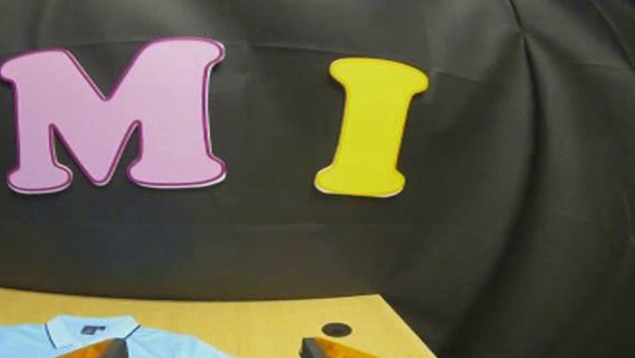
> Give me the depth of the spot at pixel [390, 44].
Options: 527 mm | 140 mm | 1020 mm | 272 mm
527 mm
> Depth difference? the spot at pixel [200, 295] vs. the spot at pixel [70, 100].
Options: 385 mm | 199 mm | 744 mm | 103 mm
199 mm
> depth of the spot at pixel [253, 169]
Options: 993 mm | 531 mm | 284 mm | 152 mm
531 mm
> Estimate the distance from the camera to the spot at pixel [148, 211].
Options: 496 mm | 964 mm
496 mm
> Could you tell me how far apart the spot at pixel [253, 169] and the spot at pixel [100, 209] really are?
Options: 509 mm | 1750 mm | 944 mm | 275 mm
275 mm
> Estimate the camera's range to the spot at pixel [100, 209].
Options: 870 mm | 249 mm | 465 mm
465 mm
